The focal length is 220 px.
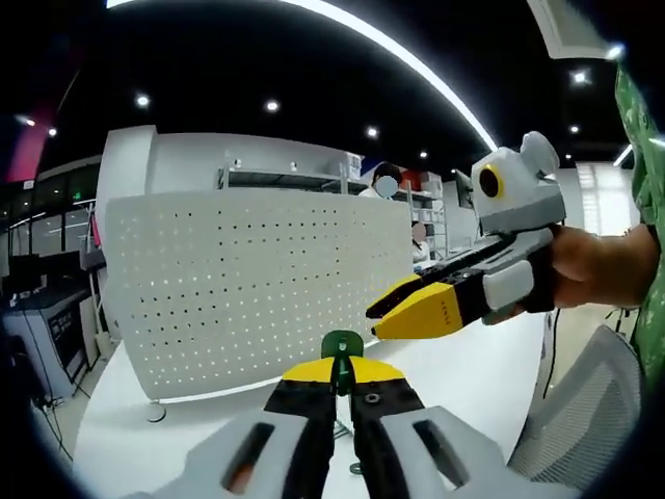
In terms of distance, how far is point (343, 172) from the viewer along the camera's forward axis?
270.3cm

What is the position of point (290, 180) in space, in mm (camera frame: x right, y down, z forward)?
(-603, -937, 2629)

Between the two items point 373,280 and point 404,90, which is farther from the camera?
point 404,90

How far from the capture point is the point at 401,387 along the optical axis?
7.2 centimetres

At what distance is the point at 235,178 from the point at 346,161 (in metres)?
1.54

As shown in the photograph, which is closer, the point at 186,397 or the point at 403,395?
the point at 403,395

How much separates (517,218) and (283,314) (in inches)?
15.17

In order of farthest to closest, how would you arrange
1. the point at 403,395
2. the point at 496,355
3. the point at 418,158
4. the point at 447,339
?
the point at 418,158
the point at 447,339
the point at 496,355
the point at 403,395

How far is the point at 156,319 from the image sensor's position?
0.26 m

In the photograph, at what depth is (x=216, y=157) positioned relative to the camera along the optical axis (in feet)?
7.67

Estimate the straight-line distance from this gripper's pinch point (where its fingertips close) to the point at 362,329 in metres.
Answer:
0.41

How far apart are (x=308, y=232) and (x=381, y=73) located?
269.0cm

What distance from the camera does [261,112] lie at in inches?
95.38

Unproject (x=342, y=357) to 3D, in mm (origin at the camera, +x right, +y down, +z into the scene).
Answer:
(2, 58, 114)

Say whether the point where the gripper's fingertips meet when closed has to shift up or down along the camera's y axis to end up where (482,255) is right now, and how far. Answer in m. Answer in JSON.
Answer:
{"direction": "up", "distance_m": 0.050}

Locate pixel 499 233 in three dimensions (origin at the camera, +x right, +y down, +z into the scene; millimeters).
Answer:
(132, -17, 144)

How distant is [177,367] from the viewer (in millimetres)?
269

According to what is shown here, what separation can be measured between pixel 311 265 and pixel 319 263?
0.063ft

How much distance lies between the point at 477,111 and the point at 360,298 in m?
3.75

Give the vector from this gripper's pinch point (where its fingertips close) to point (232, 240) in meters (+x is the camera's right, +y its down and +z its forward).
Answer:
(-0.173, -0.073, 0.211)

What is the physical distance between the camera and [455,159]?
4316 millimetres

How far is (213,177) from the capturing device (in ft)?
7.66

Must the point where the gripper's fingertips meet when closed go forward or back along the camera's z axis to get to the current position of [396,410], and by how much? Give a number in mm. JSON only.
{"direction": "back", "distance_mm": 67}

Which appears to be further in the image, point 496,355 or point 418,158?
point 418,158

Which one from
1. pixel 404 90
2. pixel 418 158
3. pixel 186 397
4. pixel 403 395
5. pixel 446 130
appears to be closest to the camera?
pixel 403 395

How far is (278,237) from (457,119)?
3946 mm

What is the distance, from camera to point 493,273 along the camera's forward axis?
9.8cm
